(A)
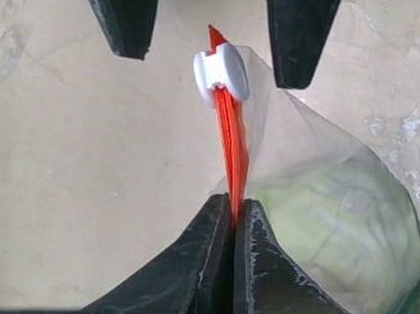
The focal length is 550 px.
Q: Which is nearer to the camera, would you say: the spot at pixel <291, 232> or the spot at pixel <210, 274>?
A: the spot at pixel <210, 274>
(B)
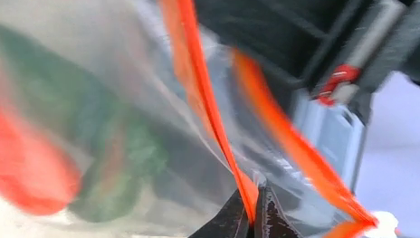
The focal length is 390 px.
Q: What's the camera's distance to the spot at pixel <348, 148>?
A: about 384 mm
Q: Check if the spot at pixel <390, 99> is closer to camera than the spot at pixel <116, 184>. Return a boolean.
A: false
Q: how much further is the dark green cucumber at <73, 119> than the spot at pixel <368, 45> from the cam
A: about 241 mm
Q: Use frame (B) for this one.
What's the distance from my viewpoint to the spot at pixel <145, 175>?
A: about 420 mm
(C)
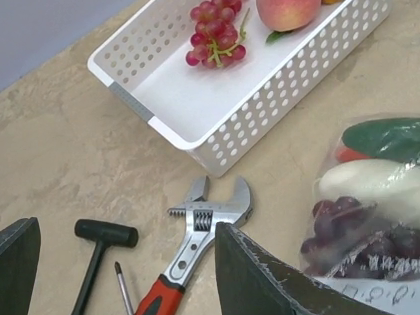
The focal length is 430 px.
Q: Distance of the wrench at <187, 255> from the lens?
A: about 422 mm
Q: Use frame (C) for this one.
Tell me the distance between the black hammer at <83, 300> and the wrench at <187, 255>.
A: about 118 mm
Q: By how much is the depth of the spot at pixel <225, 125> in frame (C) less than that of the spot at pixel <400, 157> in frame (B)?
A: 314 mm
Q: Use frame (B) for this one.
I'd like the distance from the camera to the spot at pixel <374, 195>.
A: about 815 mm
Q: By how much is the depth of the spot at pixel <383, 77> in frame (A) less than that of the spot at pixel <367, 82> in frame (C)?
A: 76 mm
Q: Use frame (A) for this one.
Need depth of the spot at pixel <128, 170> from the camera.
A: about 420 mm
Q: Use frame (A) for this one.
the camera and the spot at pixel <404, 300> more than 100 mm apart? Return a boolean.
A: true
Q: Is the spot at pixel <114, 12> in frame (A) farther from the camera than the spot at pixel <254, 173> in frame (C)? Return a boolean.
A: false
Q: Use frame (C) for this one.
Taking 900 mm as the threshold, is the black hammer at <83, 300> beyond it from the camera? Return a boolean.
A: false
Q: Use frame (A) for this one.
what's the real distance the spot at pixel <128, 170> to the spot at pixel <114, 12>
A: about 285 mm
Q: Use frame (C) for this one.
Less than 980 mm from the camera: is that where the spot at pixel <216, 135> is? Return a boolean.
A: true
